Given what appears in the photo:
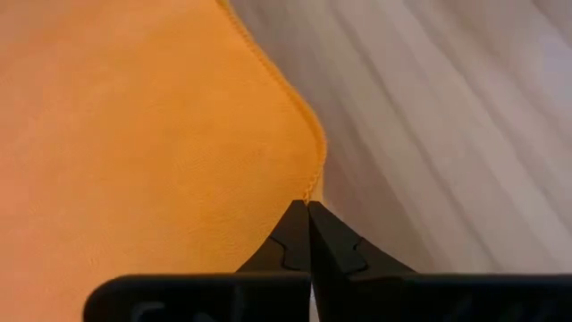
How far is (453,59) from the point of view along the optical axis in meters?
0.150

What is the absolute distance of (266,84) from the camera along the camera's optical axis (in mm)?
149

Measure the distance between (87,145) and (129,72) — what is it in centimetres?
4.4

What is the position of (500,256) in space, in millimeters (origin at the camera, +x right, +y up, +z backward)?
(96, -41, -128)

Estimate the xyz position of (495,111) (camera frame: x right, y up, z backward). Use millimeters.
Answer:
(105, 25, -143)

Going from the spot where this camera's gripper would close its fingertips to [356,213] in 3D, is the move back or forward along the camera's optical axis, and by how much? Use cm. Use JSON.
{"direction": "forward", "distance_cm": 2.6}

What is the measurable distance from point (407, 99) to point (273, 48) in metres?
0.075

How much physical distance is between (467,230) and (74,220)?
7.29 inches

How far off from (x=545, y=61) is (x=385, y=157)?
98mm

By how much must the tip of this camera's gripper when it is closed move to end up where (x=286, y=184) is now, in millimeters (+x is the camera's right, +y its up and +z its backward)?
(-9, 8, -28)

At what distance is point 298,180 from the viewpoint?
0.450ft

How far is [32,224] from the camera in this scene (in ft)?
0.459

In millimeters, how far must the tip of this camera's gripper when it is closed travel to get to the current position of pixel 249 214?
37

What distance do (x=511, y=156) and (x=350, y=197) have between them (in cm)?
7.9

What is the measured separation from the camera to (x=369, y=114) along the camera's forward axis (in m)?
0.146

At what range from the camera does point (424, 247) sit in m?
0.130

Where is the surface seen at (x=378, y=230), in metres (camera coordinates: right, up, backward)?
(0.043, -0.031, -0.133)

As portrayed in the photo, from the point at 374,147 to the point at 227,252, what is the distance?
85mm

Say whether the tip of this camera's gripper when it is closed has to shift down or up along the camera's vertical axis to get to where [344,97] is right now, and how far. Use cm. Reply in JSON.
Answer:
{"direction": "up", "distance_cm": 5.2}

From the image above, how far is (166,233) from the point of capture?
0.446ft

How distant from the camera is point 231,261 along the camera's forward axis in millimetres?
131

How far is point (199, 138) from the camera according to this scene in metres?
0.145
